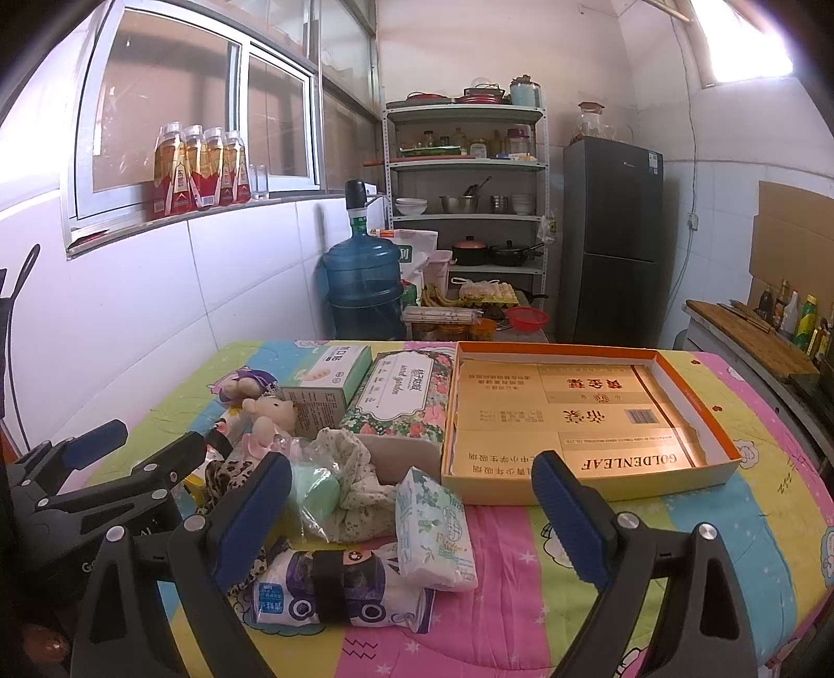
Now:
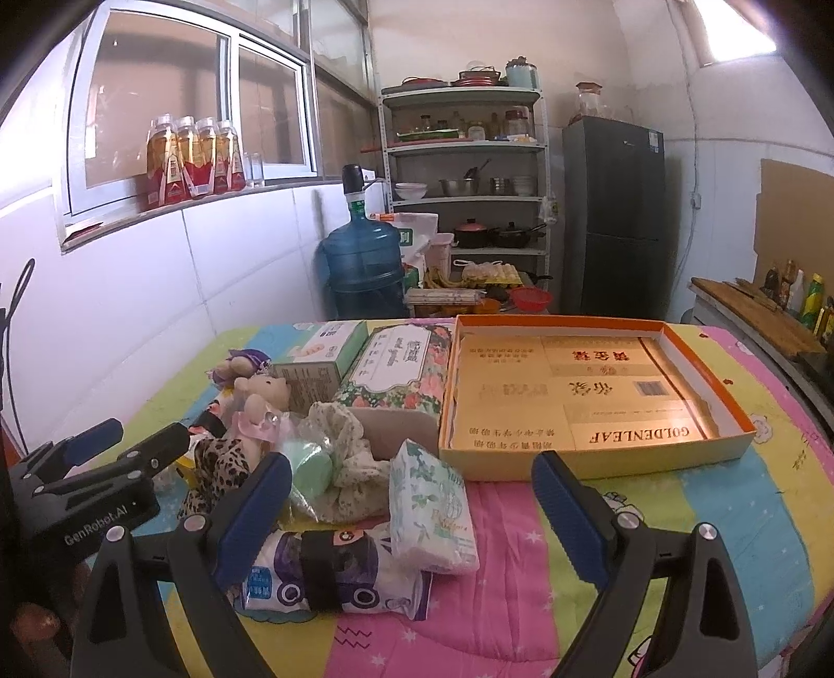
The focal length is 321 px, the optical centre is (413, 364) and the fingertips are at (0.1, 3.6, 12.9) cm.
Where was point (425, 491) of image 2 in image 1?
[430, 516]
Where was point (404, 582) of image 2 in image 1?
[408, 598]
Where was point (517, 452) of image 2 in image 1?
[513, 479]
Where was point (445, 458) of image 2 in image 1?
[447, 484]
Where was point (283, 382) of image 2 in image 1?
[290, 404]
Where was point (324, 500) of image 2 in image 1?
[331, 520]
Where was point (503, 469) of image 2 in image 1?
[500, 494]
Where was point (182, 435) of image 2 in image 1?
[197, 446]
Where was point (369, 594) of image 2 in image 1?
[376, 609]
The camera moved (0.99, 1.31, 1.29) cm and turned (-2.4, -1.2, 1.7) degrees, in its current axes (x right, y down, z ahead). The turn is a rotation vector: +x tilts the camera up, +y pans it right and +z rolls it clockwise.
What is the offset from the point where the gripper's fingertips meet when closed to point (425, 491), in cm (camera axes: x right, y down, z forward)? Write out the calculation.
Same point in image 1: (430, 516)
Lens distortion: small
Corrected for the turn = (430, 516) rotated by (2.4, 1.2, -1.7) degrees = (441, 499)
Disparity in x = 441 - 425 = 16 px
Pixels from centre = 441 - 413 = 28 px
Depth = (focal length * move right - pixels from centre * move ahead) / disparity = (321 * 0.99 - 28 * 1.29) / 16 = (317.79 - 36.12) / 16 = 281.67 / 16 = 17.6 cm
Right of the camera ~ 0.7 cm
Down from the camera ~ 7.4 cm
Offset = (right, down, depth) - fingertips = (0.7, 7.4, 17.6) - (0.1, 3.6, 12.9) = (0.6, 3.8, 4.7) cm
Between the fingers? no
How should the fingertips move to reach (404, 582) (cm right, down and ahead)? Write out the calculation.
Same point in image 1: (408, 598)
Lens distortion: too large to triangulate
Depth by eye ~ 14.5 cm
Right of the camera ~ -0.5 cm
Down from the camera ~ 11.9 cm
Offset = (right, down, depth) - fingertips = (-0.5, 11.9, 14.5) - (0.1, 3.6, 12.9) = (-0.6, 8.3, 1.6) cm
Between the fingers? no
